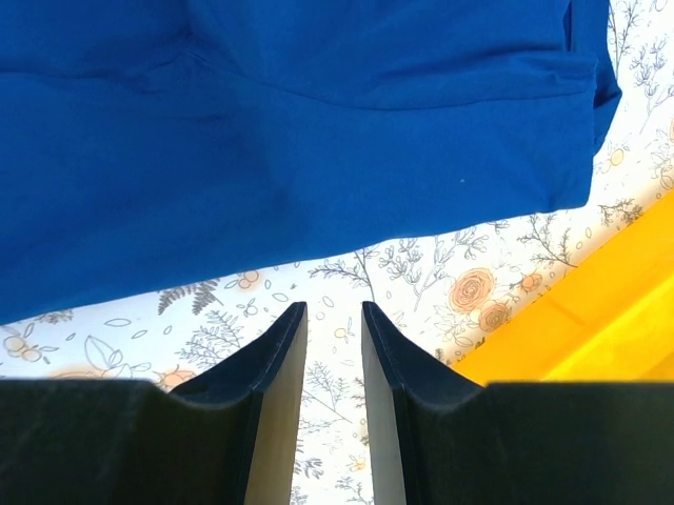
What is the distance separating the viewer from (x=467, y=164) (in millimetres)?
235

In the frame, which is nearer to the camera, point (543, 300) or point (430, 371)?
point (430, 371)

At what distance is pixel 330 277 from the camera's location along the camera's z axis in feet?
0.846

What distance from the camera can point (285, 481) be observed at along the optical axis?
3.75 inches

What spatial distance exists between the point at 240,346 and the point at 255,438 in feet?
0.682

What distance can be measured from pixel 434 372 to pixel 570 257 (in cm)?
29.2

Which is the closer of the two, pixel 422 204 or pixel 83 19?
pixel 83 19

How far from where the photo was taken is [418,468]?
60mm

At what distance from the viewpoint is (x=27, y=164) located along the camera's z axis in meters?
0.171

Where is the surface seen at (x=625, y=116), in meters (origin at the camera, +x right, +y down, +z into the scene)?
(0.193, -0.095, 0.275)

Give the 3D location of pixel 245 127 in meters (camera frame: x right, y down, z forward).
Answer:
(-0.042, -0.059, 0.189)

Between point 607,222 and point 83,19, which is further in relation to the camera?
point 607,222

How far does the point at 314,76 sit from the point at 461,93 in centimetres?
7.9

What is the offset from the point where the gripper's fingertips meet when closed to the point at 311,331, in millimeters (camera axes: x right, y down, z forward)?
(-16, 30, 124)

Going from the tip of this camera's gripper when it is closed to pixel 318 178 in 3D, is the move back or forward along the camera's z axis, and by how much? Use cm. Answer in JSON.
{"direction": "forward", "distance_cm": 6.1}

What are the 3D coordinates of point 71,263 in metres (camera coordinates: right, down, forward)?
(-0.126, 0.003, 0.194)

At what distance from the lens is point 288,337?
0.345 feet

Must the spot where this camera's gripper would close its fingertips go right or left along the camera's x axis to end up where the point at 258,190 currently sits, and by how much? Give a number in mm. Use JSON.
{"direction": "left", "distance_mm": 38}

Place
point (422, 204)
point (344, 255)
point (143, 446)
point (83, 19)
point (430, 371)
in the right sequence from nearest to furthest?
point (143, 446) → point (430, 371) → point (83, 19) → point (422, 204) → point (344, 255)

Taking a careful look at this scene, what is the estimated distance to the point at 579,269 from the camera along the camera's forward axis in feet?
1.057

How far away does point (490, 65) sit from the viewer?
0.668 feet

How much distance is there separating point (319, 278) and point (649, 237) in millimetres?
248

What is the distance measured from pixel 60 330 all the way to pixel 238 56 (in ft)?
0.553

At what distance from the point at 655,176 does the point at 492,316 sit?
0.163 meters

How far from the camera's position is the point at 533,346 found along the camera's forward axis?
298 mm

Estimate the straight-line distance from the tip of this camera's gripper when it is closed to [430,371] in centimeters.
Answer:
6.9

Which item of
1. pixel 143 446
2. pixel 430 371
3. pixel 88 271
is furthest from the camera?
pixel 88 271
